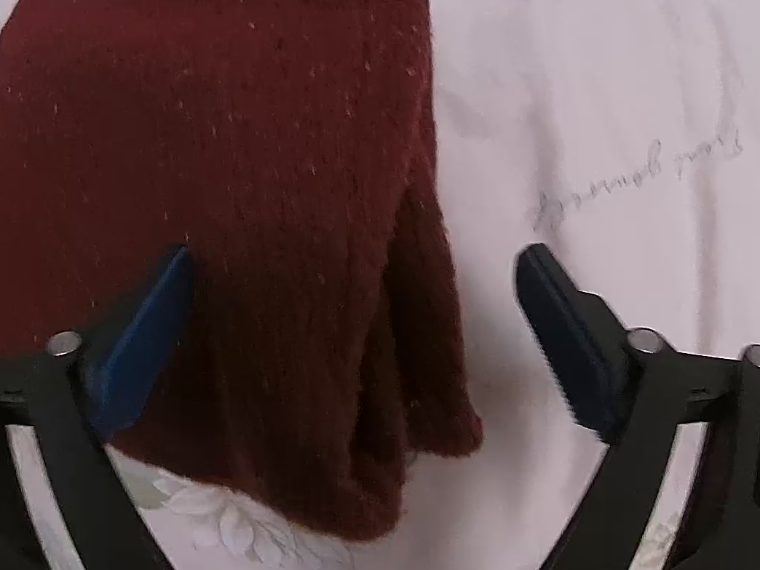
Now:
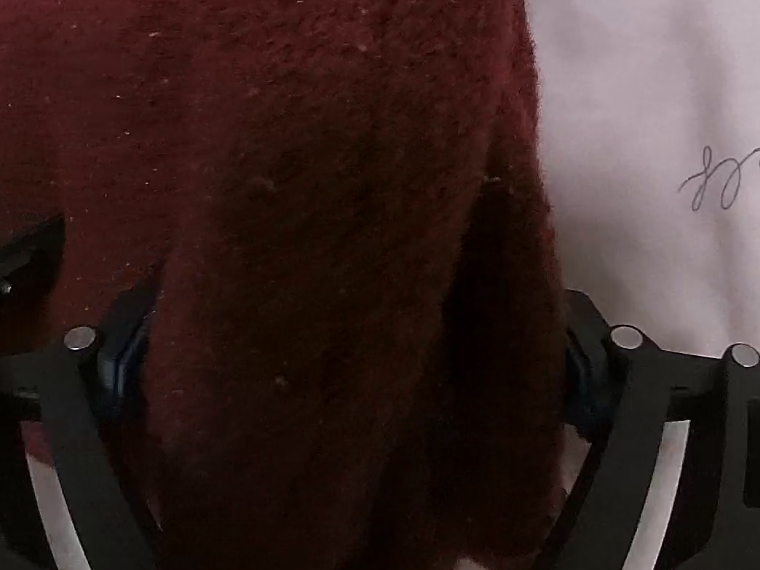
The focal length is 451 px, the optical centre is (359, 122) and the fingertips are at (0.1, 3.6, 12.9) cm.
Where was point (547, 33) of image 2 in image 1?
[444, 118]
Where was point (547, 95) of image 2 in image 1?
[442, 157]
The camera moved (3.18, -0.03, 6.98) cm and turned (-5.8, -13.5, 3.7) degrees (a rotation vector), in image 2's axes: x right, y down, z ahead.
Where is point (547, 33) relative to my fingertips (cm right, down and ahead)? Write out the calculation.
Same point in image 1: (444, 118)
Lens distortion: too large to triangulate
Depth by eye ≈ 11.7 cm
Right of the camera ≈ 5.3 cm
Down from the camera ≈ -2.5 cm
From the fingertips = (right, down, depth) - fingertips = (5.3, -2.5, 11.7) - (0.1, 3.6, 12.9) = (5.2, -6.1, -1.2) cm
If I closed now, would that point be between the fingertips? no
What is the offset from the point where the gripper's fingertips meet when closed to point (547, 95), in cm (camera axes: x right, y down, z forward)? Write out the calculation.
Same point in image 1: (442, 157)
Lens distortion: too large to triangulate
Depth by eye ≈ 11.4 cm
Right of the camera ≈ 5.0 cm
Down from the camera ≈ -0.7 cm
From the fingertips = (right, down, depth) - fingertips = (5.0, -0.7, 11.4) - (0.1, 3.6, 12.9) = (4.9, -4.3, -1.5) cm
If I closed now, would that point be between the fingertips? no
